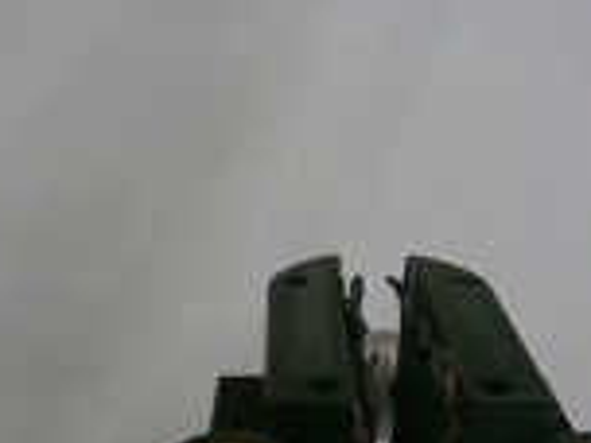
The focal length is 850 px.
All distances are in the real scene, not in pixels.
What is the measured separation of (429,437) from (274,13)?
6.99 inches

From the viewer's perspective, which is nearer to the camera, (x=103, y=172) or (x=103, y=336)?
(x=103, y=336)

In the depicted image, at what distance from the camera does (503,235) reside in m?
0.204

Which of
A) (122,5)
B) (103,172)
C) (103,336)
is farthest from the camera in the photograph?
(122,5)

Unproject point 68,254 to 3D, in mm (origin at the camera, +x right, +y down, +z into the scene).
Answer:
(-51, 8, 189)

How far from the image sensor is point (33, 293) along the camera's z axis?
0.183 metres

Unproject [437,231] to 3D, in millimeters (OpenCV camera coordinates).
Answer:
(34, 3, 203)

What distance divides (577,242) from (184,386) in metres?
0.101

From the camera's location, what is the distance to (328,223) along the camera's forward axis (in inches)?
7.92

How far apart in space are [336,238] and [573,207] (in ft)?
0.200

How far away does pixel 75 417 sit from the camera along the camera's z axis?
16.8cm

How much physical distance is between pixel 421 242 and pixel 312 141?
0.038 metres

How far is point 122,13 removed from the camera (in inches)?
9.23

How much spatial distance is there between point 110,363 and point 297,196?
0.199ft

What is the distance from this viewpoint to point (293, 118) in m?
0.219

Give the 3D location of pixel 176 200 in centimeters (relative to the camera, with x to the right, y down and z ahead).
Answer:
(-2.8, -0.5, 20.1)

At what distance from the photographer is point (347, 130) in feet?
0.716

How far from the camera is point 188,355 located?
7.01 inches

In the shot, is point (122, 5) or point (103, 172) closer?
point (103, 172)

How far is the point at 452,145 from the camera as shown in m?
0.219

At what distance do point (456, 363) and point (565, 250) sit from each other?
133 mm

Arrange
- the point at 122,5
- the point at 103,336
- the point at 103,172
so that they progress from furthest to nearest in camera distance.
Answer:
the point at 122,5 > the point at 103,172 > the point at 103,336
